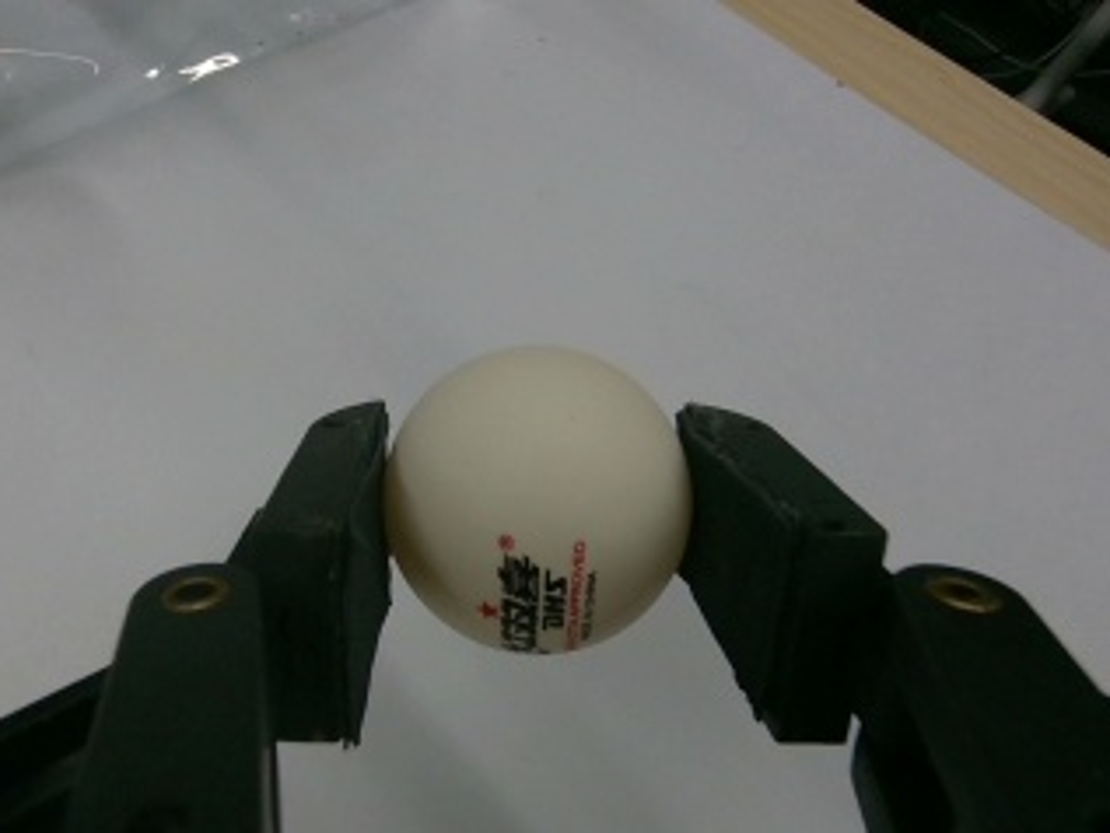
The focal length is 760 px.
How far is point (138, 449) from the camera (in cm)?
18.9
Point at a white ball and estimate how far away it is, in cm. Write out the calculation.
Location: (537, 474)
Opposite edges: (386, 500), (688, 500)
Size in the image = 688 - 386 = 302 px
Physical size ≈ 3.4 cm
Depth = focal length · physical size / size in the image = 760 · 3.4 / 302 = 8.6 cm
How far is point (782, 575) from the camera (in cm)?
7.2
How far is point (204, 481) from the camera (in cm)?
18.7
